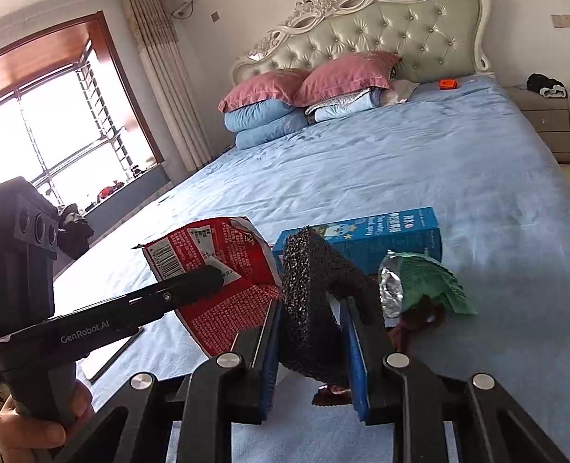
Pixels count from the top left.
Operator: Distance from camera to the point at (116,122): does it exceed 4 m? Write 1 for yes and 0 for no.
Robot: 0
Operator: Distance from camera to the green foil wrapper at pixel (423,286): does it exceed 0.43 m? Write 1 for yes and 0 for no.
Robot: 0
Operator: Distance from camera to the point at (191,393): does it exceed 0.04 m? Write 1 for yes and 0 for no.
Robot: 1
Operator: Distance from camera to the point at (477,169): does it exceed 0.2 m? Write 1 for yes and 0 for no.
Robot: 1
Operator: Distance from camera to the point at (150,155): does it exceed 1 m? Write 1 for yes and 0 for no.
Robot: 1
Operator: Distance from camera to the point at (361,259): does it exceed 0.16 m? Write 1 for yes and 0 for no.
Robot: 1
